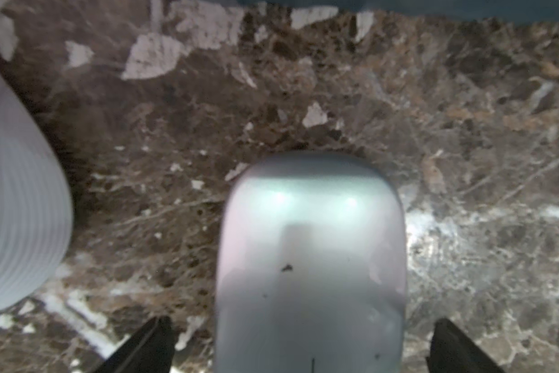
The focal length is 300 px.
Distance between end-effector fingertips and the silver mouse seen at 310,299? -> approx. 2.1 centimeters
